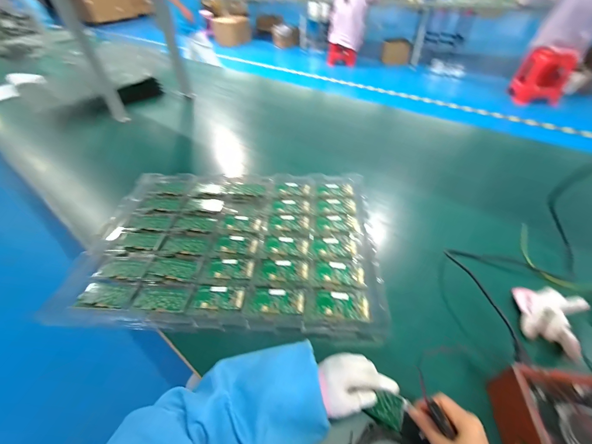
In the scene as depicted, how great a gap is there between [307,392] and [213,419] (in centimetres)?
12.8

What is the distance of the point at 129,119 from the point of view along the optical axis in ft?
3.78

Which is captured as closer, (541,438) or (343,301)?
(541,438)

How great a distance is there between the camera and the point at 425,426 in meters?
0.32

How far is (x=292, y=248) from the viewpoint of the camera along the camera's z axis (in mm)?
595

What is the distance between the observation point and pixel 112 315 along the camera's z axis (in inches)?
19.50

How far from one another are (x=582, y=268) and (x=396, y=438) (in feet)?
2.77

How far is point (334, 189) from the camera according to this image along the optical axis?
0.73 m

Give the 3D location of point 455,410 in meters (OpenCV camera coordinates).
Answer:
(0.193, 0.227, 0.316)

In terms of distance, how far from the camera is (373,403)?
0.37m

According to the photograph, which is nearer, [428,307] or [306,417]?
[306,417]

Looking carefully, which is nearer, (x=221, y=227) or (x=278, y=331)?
(x=278, y=331)

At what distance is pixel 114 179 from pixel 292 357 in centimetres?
123.9

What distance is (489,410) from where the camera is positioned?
0.41m

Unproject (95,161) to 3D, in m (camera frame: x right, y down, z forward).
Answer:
(-0.883, -0.264, 1.158)

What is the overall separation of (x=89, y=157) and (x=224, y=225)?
90.8 cm

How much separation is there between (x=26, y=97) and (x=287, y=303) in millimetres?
2084

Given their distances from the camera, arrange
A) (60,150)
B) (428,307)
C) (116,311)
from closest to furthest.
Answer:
(116,311), (428,307), (60,150)

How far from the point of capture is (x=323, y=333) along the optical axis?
18.32 inches

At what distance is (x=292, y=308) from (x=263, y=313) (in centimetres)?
5.5

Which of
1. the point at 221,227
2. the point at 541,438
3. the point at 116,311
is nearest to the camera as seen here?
the point at 541,438

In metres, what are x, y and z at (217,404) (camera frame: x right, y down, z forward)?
(-0.105, 0.244, 0.349)

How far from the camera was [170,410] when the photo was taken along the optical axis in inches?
13.55
